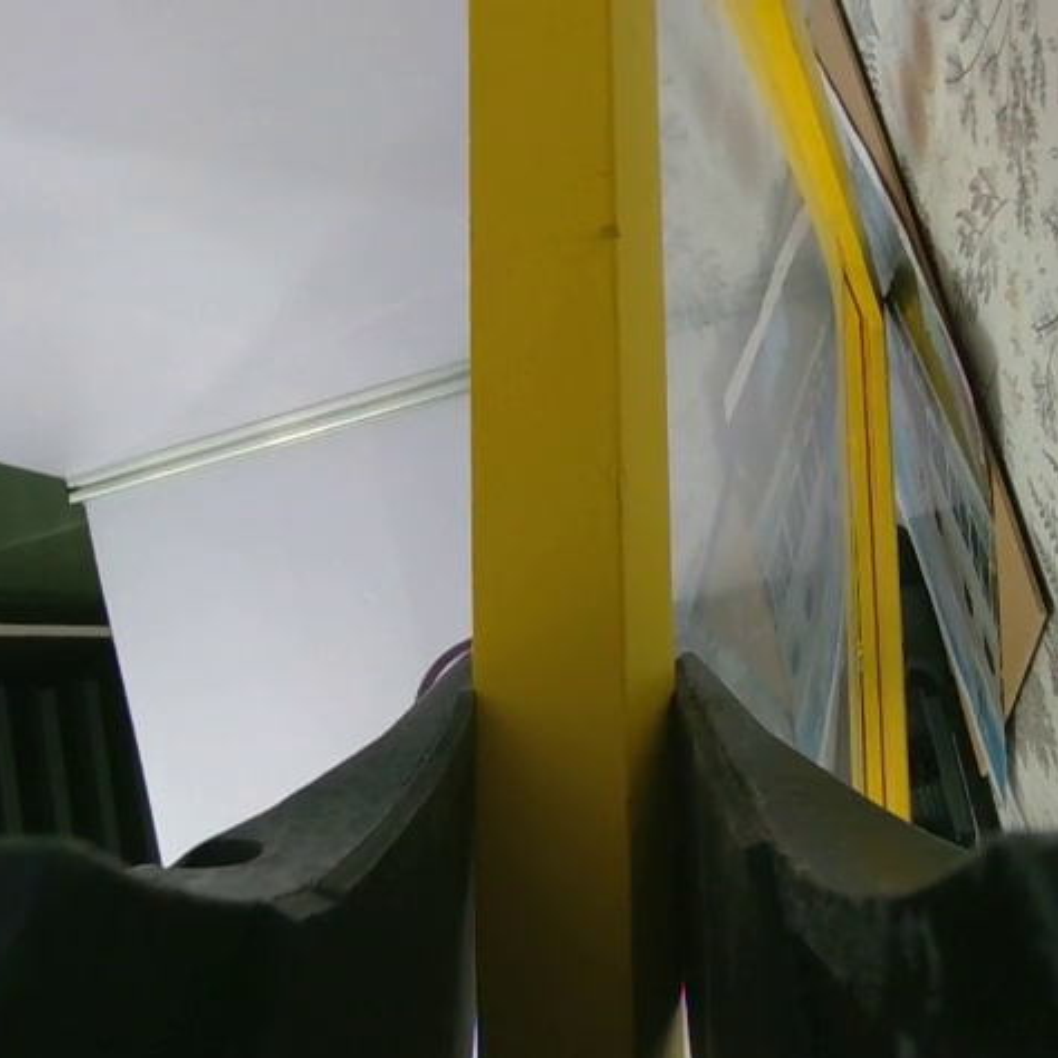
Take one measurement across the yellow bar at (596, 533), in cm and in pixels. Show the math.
Physical size ≈ 2.4 cm
Edge pixels: (473, 535), (665, 533)
Size in pixels = √((665 − 473)² + (535 − 533)²) = 192 px
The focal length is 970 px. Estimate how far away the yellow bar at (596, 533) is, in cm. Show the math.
Distance from the camera = focal length × physical size / size in pixels = 970 × 2.4 / 192 = 12.1 cm
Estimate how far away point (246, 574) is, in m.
1.16
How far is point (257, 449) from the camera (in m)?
1.16
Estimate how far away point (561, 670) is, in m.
0.11
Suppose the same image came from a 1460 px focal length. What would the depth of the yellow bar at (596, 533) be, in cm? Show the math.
Distance from the camera = focal length × physical size / size in pixels = 1460 × 2.4 / 192 = 18.2 cm
